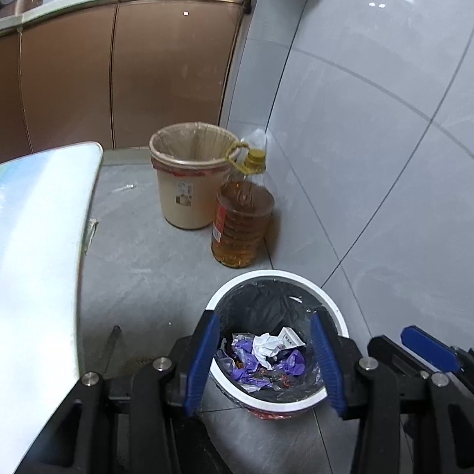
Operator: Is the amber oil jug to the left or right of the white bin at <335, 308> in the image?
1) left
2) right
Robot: 1
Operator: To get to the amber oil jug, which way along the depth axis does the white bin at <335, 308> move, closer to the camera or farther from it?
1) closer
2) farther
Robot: 2
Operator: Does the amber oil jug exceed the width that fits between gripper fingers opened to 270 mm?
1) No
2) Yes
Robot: 1
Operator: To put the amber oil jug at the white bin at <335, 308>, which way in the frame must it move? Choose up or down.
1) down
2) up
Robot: 1
